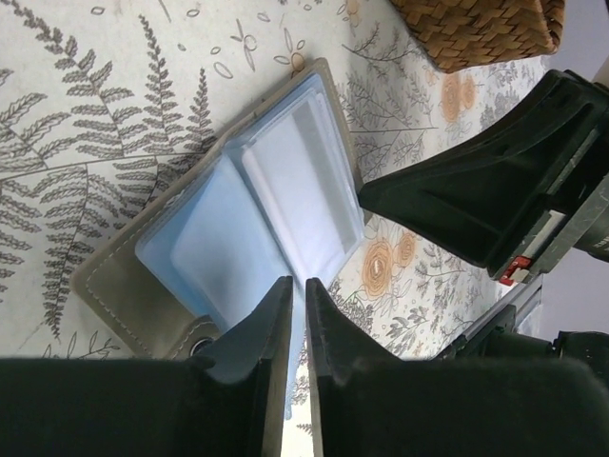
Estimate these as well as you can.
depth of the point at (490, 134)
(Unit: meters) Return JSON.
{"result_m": 0.218}

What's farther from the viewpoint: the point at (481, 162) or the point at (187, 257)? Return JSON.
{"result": "point at (481, 162)"}

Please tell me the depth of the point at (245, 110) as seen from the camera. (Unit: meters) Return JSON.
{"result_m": 0.181}

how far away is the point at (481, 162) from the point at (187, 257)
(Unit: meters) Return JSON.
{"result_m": 0.148}

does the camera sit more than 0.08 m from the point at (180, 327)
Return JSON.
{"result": true}

